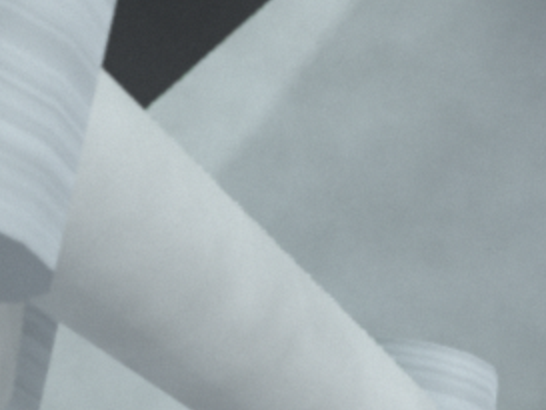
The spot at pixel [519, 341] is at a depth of 0.75 m.
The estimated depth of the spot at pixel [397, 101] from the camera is 0.80 m.
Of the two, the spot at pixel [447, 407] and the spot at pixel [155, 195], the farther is the spot at pixel [447, 407].
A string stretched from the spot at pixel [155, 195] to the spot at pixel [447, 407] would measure 0.23 m.
